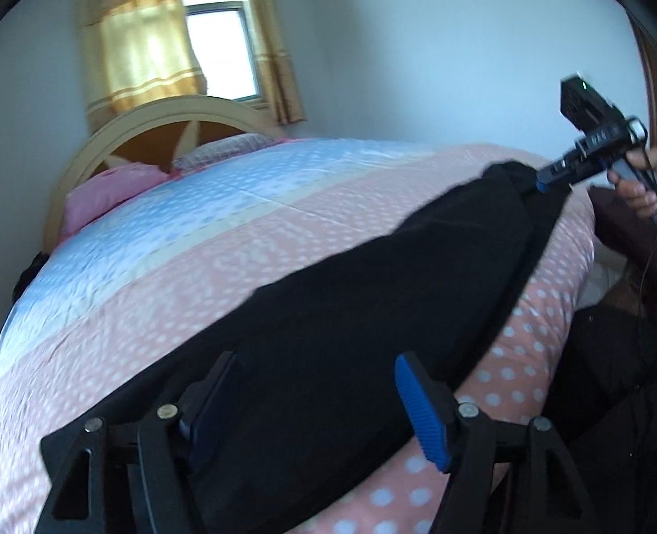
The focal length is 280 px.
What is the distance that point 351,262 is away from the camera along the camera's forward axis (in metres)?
0.253

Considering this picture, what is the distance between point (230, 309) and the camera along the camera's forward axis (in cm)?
24.7

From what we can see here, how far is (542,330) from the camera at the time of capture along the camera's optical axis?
0.538 feet

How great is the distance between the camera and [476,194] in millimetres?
352

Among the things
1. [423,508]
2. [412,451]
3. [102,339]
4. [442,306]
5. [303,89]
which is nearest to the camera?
[423,508]

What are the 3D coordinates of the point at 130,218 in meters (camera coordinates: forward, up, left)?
(0.730, 0.173, 0.655)

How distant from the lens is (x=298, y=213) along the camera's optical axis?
0.430m

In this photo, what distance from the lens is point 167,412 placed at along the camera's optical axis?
2.46 inches

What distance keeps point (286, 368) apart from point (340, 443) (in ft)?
0.210

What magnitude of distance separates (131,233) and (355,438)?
0.688 m

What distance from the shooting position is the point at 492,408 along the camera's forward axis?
0.420 feet

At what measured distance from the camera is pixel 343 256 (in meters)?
0.262

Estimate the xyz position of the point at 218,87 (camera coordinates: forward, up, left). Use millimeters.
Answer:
(1598, 1354, 788)

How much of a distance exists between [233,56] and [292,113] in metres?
0.704

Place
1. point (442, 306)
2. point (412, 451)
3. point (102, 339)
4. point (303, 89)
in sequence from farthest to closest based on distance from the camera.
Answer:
point (303, 89)
point (102, 339)
point (442, 306)
point (412, 451)

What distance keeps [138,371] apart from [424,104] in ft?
6.703

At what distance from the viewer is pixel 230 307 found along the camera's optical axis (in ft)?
0.822

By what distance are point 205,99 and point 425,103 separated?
148.6 cm

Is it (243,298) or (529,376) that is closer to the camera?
(529,376)

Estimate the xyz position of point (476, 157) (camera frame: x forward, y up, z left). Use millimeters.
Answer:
(608, 293, -390)

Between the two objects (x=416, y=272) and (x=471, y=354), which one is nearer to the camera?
(x=471, y=354)

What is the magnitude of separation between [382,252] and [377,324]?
8.8 centimetres

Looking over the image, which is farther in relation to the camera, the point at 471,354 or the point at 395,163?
the point at 395,163
